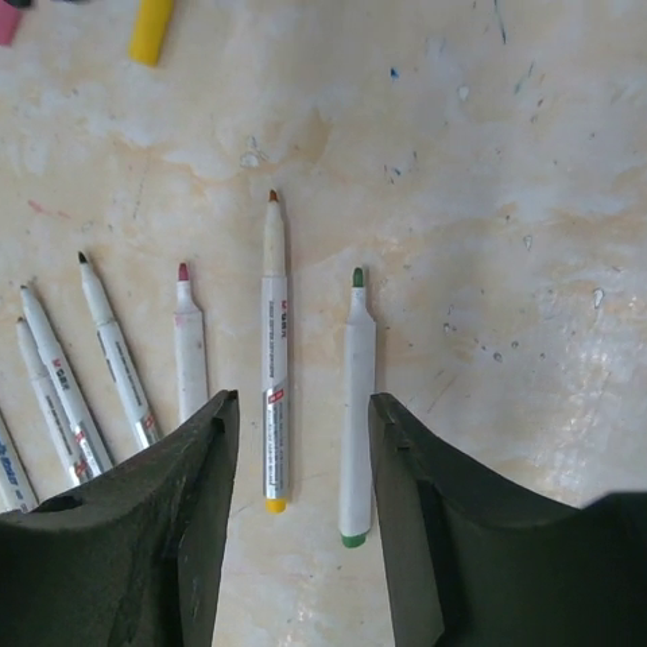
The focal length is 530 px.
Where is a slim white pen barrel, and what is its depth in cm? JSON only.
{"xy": [360, 363], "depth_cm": 20.3}
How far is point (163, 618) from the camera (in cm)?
6.9
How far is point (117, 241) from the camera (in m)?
0.236
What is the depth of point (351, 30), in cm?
19.1
